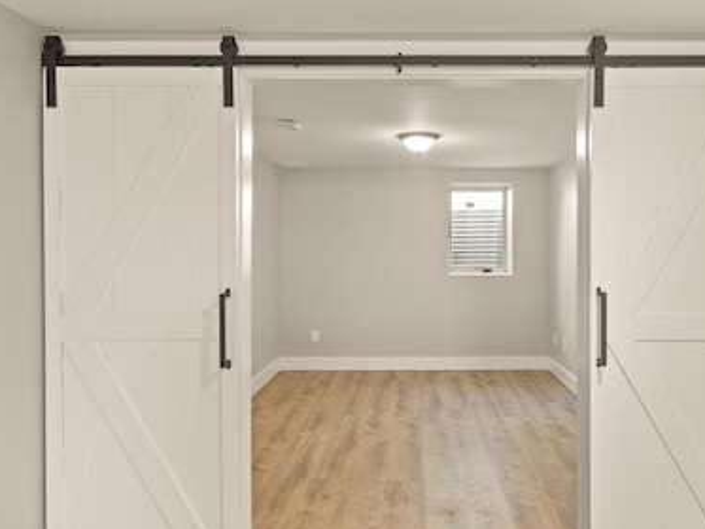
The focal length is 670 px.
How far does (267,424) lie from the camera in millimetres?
5625

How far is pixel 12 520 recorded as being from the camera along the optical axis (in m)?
2.74

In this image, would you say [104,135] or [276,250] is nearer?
[104,135]

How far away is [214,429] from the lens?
2.89m

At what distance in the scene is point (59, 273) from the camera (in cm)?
293

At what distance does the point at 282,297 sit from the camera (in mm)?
8037

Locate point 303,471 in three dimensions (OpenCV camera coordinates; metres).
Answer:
(-0.30, 1.33, 4.38)

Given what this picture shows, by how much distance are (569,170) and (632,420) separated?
4.36 metres

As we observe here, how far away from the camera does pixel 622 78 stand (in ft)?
8.89

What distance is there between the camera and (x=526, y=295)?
7766 mm

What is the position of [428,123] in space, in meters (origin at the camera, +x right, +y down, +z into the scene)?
(0.60, -1.10, 5.15)

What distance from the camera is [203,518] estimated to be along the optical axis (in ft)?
9.50

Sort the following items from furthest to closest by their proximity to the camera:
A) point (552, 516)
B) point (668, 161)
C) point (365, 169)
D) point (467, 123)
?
point (365, 169)
point (467, 123)
point (552, 516)
point (668, 161)

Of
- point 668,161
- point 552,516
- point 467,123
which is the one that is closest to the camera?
point 668,161

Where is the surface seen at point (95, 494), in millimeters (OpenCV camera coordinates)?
(-1059, 957, 2934)

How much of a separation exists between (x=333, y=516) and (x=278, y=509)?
325 mm

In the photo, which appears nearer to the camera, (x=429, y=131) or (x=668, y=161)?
(x=668, y=161)

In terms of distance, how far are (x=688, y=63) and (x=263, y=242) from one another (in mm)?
5163

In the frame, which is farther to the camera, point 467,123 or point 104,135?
point 467,123

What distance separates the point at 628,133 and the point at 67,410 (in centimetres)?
263

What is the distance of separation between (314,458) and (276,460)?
254 mm

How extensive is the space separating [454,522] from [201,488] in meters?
1.35

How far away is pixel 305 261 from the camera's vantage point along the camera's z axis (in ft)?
26.3
